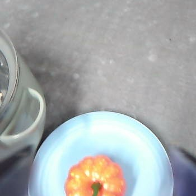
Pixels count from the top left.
Prompt: the pumpkin at <94, 186> relative to the jaws, all three axes please
1: 0.010m to the left, 0.137m down, 0.138m forward 2: 0.010m to the left, 0.137m up, 0.138m forward
Response: 1: 0.010m to the left, 0.137m down, 0.138m forward

